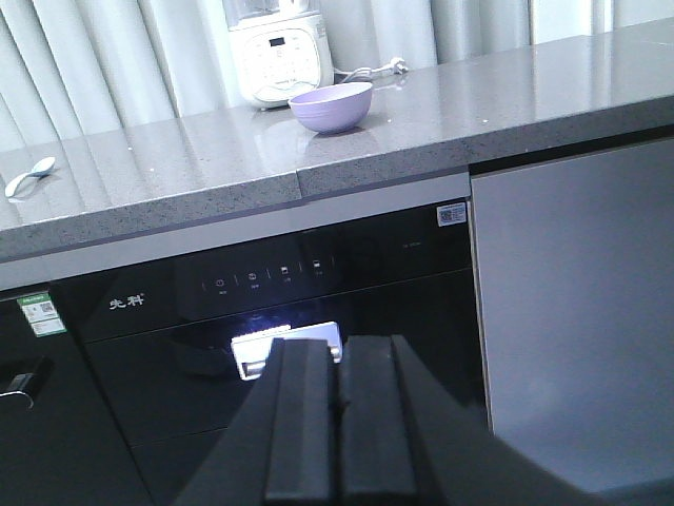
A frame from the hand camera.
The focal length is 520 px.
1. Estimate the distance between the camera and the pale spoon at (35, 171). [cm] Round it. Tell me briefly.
About 91 centimetres from the camera.
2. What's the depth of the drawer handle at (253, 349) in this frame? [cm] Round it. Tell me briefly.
80 centimetres or so.
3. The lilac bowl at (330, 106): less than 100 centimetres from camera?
Yep
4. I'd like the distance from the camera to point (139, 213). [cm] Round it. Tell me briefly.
Point (139, 213) sits about 69 centimetres away.
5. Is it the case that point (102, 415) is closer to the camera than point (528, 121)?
Nope
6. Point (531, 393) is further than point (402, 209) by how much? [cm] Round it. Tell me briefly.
Close to 14 centimetres.
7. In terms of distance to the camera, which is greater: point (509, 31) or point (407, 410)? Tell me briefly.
Point (509, 31) is farther.
